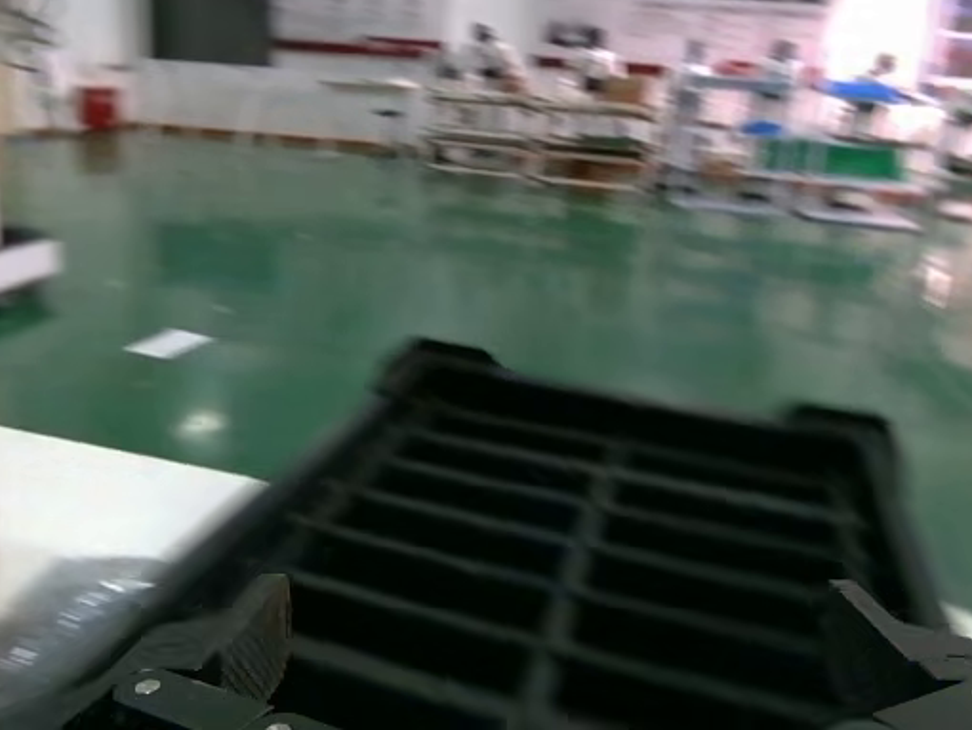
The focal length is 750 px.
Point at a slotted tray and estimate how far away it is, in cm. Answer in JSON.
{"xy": [513, 549], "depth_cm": 39.1}
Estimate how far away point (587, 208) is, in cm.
637.0
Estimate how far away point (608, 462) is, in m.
0.481
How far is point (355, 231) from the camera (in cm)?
501.3
